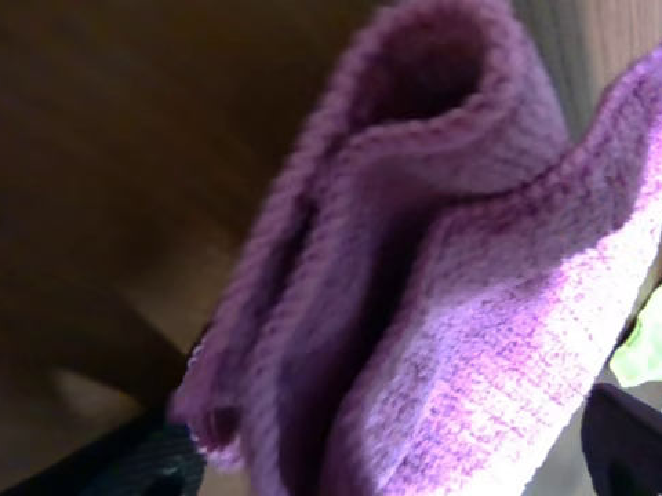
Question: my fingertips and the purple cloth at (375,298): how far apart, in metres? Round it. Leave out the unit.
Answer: 0.03

